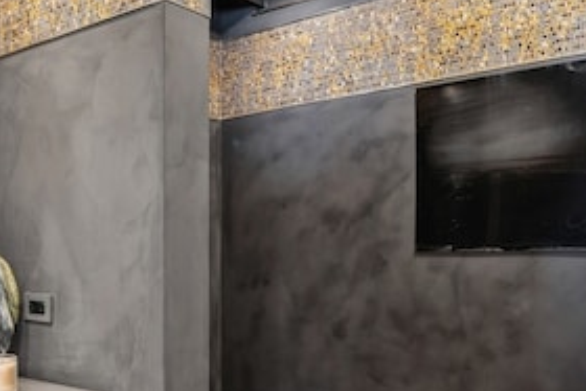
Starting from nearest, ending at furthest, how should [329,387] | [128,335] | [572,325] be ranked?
[128,335], [572,325], [329,387]

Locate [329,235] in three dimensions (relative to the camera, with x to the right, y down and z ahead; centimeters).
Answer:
(13, 16, 283)

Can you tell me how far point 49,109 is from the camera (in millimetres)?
1912

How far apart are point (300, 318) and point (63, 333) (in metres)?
1.24

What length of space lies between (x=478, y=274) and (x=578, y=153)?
0.48m

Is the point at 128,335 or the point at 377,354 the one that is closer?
the point at 128,335

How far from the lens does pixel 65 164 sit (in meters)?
1.86

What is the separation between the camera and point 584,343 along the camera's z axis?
2.29 metres

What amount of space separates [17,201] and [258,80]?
139 cm

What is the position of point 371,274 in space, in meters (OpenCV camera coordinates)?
(0.28, 0.31, 2.72)

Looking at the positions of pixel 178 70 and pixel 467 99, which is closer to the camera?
pixel 178 70

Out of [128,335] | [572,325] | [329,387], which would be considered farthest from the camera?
[329,387]

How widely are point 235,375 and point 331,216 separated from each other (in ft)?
2.76

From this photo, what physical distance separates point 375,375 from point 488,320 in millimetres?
464

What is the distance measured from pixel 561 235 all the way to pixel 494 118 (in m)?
0.44

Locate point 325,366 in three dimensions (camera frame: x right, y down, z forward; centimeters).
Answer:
(12, 68, 278)

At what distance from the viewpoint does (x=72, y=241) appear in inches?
71.9

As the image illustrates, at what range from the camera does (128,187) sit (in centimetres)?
173

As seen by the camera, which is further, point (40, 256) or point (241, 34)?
point (241, 34)

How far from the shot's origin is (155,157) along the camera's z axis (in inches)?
66.4

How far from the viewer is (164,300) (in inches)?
64.9

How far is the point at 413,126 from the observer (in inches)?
105

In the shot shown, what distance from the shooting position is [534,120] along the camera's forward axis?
2426 millimetres
